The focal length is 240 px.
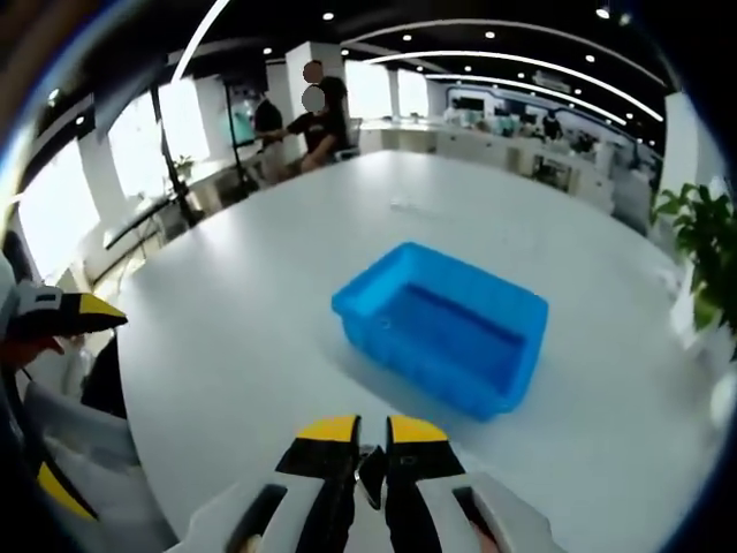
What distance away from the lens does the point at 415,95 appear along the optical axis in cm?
394.8

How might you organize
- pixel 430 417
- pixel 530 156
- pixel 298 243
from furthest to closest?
1. pixel 530 156
2. pixel 298 243
3. pixel 430 417

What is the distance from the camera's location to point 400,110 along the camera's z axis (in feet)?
13.312

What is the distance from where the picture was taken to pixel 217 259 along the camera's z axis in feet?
1.259

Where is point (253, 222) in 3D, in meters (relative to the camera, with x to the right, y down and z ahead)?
(-0.263, -0.162, 0.484)

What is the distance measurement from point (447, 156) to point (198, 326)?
2.579 meters

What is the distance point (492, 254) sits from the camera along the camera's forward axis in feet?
1.117

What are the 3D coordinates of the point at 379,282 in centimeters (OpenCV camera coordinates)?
(0.8, -1.3, 25.2)

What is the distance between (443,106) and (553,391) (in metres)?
6.219

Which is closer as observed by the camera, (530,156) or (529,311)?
(529,311)

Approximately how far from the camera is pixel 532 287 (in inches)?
11.08

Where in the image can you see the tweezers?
[369,467]

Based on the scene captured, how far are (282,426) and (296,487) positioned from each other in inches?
6.00

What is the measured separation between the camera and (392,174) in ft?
2.194

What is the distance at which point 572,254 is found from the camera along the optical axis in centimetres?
33.7

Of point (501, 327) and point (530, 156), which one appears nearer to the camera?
point (501, 327)

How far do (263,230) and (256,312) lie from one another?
240 millimetres

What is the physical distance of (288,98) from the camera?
260.9 cm
